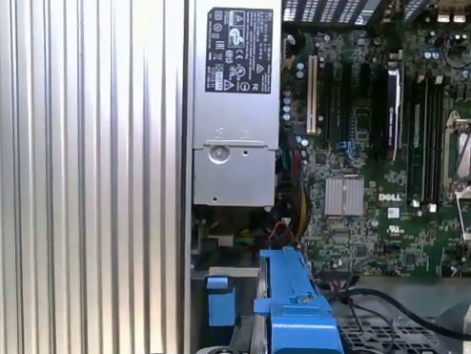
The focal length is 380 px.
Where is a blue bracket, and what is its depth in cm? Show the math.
Pixel: (220, 287)
Edges: (220, 276), (223, 325)
Size in pixels = sqrt((223 - 220)**2 + (325 - 276)**2) = 49 px
True size ~ 4.1 cm
Depth = focal length * true size / size in pixels = 380 * 4.1 / 49 = 31.8 cm
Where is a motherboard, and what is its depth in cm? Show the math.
Pixel: (423, 137)
Edges: (414, 275), (420, 29)
Size in pixels = sqrt((420 - 414)**2 + (275 - 29)**2) = 246 px
True size ~ 28.8 cm
Depth = focal length * true size / size in pixels = 380 * 28.8 / 246 = 44.5 cm
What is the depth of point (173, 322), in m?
0.477
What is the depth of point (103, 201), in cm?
47.1
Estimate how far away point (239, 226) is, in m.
0.383
